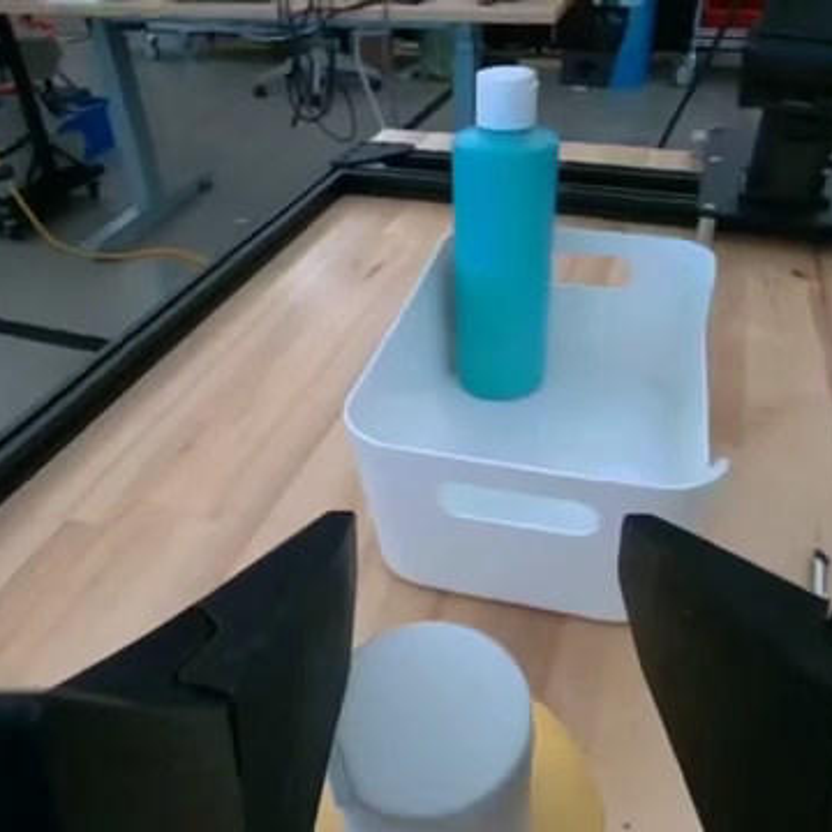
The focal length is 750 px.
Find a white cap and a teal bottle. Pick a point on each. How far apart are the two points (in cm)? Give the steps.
White cap: pixel (507, 84), depth ≈ 32.6 cm
Teal bottle: pixel (502, 149), depth ≈ 33.0 cm
Difference across the image ≈ 2.7 cm
Depth difference = 33.0 − 32.6 = 0.4 cm
Straight-line distance = √(difference across the image² + depth difference²) = √(2.7² + 0.4²) = 2.7 cm
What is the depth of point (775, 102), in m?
0.525
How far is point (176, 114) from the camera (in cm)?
378.5
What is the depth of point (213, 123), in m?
3.637
